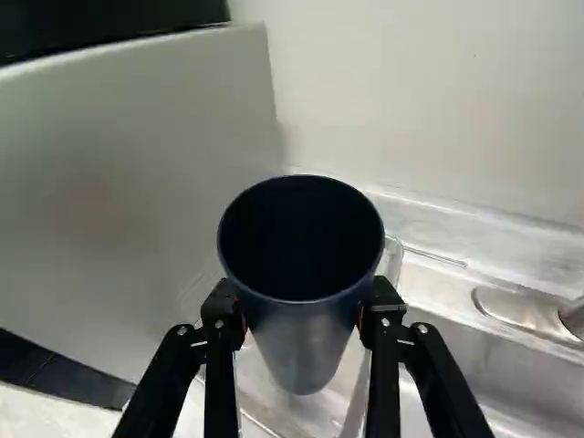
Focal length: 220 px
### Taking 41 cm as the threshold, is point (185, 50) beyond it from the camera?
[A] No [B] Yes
A

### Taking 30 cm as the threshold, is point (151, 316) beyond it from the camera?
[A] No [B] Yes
A

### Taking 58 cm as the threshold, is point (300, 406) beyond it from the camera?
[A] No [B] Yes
A

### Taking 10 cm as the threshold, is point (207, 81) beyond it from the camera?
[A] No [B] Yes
B

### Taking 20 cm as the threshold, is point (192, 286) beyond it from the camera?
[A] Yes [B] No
A

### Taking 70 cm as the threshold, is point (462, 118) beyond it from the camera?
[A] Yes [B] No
B

